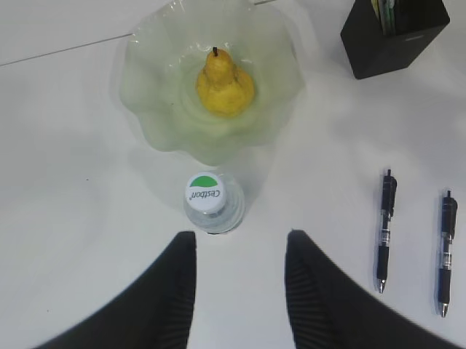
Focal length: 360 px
If the camera wanted to lean toward the black pen holder at 376,54, which way would it lean, left or right?
right

Towing the yellow pear and the bottle cap at 204,193 away from the lens together, is the bottle cap at 204,193 the trailing one?
yes

If an editor dragged the two together until they overlapped, respecting occlusion by depth, which of the yellow pear or the bottle cap at 204,193 would get covered?
the yellow pear

